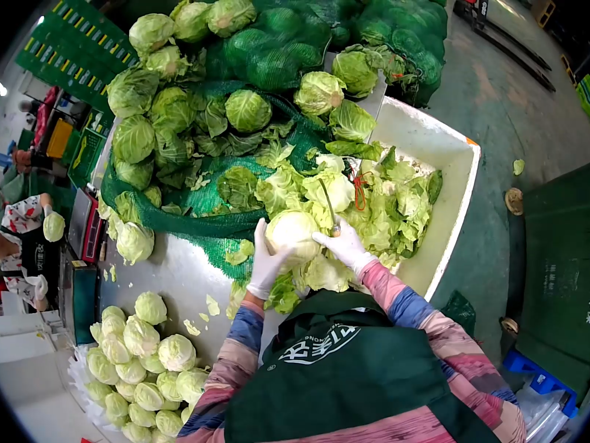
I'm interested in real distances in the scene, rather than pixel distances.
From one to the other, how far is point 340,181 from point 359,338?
410 millimetres

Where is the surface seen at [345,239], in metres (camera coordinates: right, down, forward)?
(0.103, 0.037, 0.461)

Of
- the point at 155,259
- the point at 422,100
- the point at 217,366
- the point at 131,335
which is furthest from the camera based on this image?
the point at 422,100

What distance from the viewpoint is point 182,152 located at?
0.554 m

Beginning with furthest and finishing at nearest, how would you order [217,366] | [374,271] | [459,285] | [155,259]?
[459,285]
[155,259]
[374,271]
[217,366]

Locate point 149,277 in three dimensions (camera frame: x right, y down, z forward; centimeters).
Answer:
(-54.5, 20.6, 69.5)

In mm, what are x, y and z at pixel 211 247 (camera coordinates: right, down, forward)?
(-248, 77, 637)

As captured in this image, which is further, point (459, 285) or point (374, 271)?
point (459, 285)

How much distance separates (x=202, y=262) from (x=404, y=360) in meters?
0.607

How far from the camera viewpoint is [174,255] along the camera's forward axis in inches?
26.51

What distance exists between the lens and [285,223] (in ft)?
1.586

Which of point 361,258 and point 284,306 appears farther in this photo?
point 284,306

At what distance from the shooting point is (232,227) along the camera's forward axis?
545mm

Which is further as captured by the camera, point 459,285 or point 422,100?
point 459,285

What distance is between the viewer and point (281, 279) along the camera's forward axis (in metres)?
0.584

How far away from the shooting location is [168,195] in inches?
28.31

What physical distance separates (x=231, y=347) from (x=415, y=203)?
788 millimetres

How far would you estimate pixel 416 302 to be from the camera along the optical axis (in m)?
0.338

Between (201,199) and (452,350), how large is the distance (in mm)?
730

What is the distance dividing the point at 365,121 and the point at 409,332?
562mm

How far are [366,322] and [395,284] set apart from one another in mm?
89

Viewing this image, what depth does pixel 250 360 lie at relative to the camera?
344 mm

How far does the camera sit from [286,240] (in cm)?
46.8
